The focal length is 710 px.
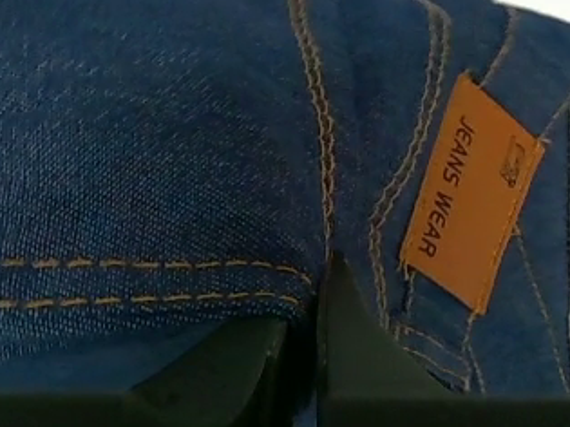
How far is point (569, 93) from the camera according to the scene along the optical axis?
0.261 metres

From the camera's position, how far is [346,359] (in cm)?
8.9

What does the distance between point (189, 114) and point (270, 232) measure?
0.027 metres

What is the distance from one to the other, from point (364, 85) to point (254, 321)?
10.5cm

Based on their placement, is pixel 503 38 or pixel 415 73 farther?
pixel 503 38

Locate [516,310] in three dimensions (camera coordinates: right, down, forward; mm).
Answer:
(94, 39, 283)

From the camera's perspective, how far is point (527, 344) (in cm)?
28.9

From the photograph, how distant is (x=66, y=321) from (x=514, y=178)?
170 mm

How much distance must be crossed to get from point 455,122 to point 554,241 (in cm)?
9.8

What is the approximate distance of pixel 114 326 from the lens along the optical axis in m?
0.122

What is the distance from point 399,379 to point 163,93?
3.01 inches

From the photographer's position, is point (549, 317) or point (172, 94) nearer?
point (172, 94)

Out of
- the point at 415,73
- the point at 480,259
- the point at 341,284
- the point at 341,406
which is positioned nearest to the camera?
the point at 341,406

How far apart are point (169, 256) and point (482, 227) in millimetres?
136

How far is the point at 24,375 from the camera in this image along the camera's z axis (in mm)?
121

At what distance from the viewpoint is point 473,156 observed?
0.736 feet

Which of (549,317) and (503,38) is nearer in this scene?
(503,38)

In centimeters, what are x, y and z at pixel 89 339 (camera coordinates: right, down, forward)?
(-3.2, 2.1, 12.2)

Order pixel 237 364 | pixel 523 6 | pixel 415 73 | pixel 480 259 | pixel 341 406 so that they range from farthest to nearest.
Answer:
1. pixel 523 6
2. pixel 480 259
3. pixel 415 73
4. pixel 237 364
5. pixel 341 406

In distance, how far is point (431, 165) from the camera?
0.701 feet

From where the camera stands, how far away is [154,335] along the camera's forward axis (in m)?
0.122

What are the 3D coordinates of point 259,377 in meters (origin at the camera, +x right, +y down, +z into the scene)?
(-0.003, 0.019, 0.085)

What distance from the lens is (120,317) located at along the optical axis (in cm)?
12.2
